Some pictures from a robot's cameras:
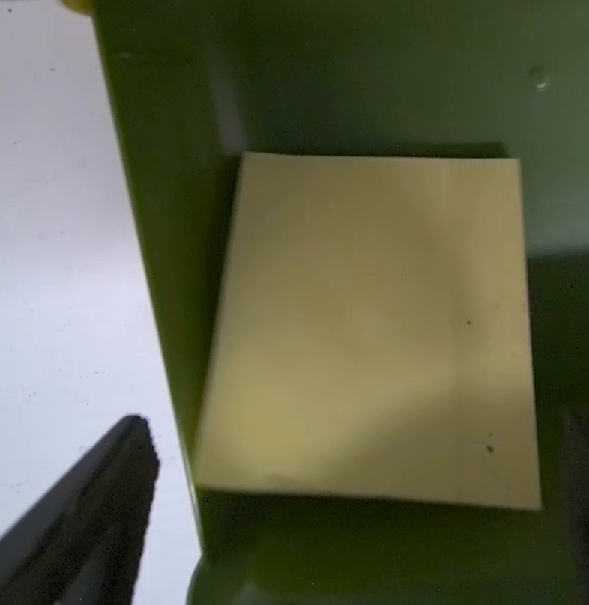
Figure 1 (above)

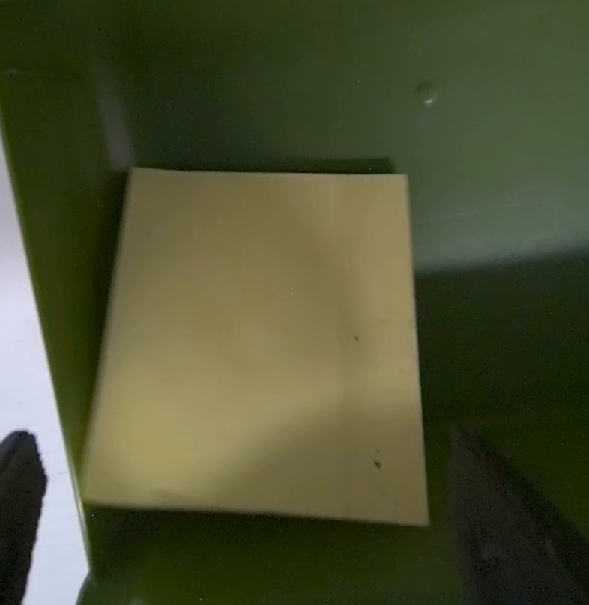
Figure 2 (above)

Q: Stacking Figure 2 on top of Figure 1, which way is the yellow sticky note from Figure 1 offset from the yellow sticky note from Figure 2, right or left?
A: right
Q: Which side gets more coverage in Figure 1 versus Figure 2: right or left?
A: left
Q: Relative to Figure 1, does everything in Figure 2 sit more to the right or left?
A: left
